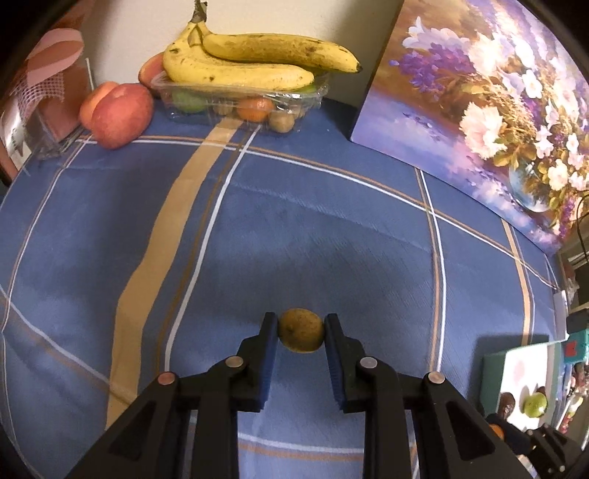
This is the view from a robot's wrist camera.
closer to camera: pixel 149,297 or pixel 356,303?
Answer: Pixel 149,297 is closer to the camera.
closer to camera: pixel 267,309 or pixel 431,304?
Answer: Pixel 267,309 is closer to the camera.
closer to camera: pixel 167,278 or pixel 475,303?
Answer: Pixel 167,278 is closer to the camera.
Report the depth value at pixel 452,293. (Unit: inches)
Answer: Around 6.8 inches.
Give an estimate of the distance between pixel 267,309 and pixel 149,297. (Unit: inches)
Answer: Roughly 3.2 inches.
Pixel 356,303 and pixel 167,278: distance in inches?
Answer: Estimated: 5.2 inches.
